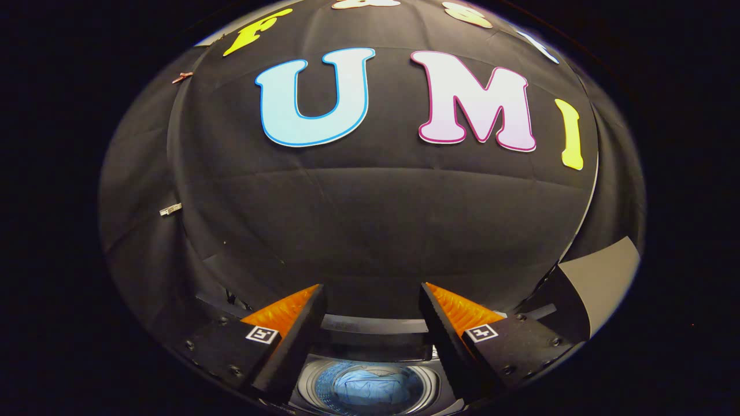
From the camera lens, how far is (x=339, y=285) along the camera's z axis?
24.06 inches

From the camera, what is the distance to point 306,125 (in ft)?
1.23

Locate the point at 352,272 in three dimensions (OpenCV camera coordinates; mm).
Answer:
(-72, 206, 577)

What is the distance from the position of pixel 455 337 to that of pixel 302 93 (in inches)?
20.83

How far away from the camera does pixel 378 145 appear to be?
0.40 meters

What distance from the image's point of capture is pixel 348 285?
23.98 inches

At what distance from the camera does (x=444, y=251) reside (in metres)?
0.52

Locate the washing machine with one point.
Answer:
(370, 338)

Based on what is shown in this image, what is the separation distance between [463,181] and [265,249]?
648 mm

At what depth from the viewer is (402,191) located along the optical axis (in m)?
0.45

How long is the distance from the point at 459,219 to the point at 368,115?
0.37m

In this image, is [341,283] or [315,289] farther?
[341,283]

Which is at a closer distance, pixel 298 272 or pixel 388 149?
pixel 388 149

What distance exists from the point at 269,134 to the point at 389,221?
407mm

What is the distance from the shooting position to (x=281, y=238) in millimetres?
528

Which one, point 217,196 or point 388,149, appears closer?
point 388,149

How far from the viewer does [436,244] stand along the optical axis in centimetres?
51.0

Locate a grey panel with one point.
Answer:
(601,277)

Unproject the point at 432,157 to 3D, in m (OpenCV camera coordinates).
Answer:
(0.134, -0.156, 0.406)
